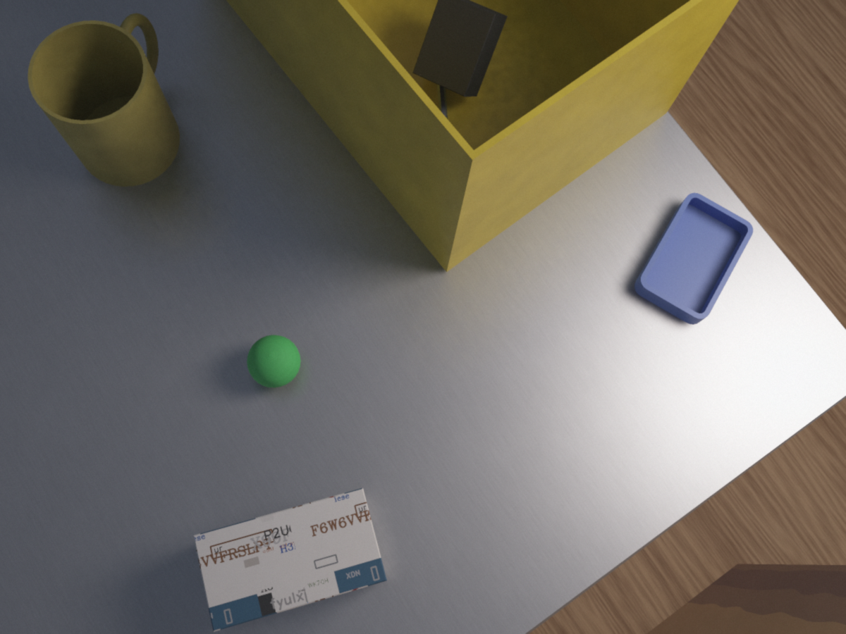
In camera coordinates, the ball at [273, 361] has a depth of 68.3 centimetres.
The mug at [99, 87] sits 75.6 centimetres from the camera.
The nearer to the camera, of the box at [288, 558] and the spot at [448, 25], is the box at [288, 558].
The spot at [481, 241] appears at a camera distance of 74.3 centimetres.
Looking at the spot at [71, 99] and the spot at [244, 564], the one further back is the spot at [71, 99].
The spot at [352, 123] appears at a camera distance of 71.6 centimetres.
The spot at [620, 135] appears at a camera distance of 75.7 centimetres.
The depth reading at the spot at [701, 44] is 68.0 centimetres.
